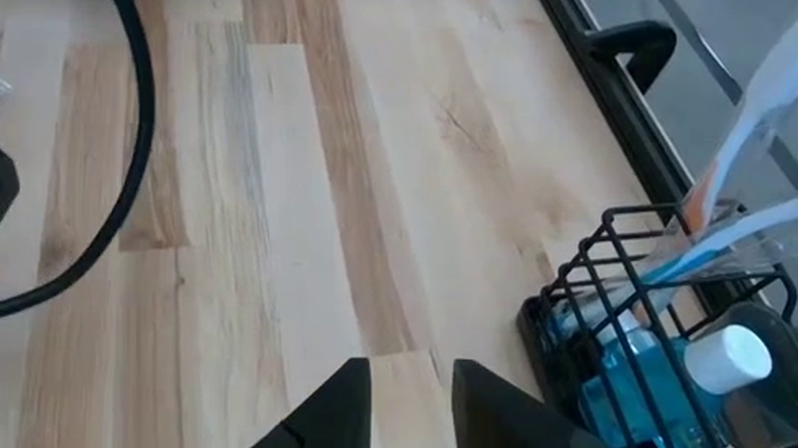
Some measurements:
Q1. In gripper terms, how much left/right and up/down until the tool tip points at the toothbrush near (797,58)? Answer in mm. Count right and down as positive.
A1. +136, -66

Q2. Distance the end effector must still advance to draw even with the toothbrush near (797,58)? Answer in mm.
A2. 99

